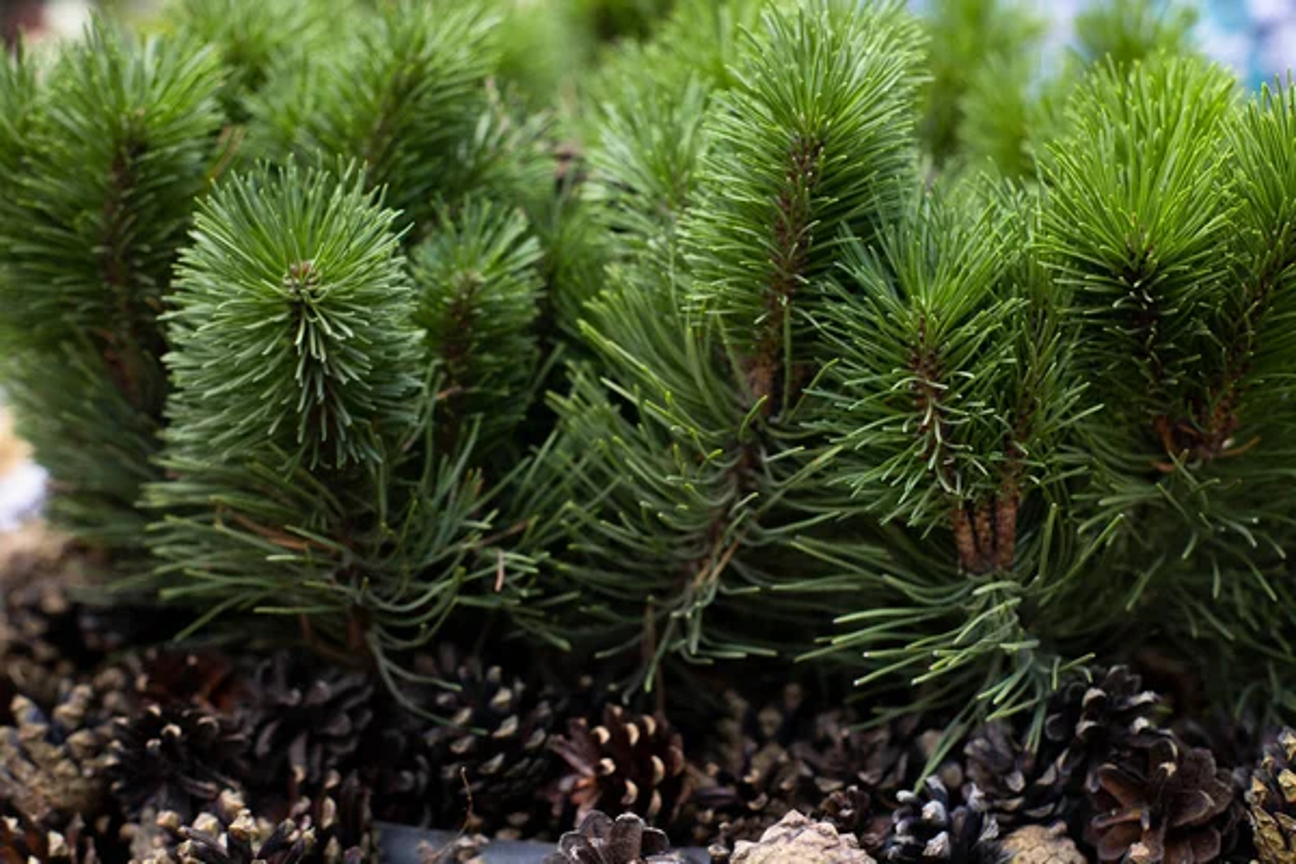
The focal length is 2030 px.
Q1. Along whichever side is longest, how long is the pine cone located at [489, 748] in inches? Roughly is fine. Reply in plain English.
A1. Approximately 2 inches.

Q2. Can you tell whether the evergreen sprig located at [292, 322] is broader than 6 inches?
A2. No.

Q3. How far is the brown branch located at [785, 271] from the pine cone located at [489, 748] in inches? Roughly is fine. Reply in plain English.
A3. I get 7 inches.

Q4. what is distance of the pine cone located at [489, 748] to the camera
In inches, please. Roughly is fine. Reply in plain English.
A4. I'd say 25 inches.

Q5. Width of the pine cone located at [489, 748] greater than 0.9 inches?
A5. Yes.

